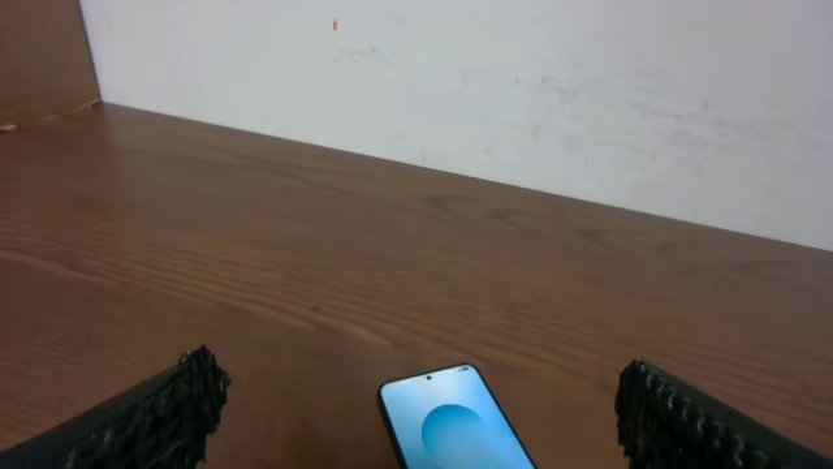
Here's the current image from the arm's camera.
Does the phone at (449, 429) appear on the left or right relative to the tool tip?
Right
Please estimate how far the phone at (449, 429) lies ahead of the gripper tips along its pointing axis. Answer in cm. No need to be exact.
11 cm
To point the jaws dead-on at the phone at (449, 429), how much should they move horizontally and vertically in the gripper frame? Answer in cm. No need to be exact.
2 cm to the right, 15 cm down
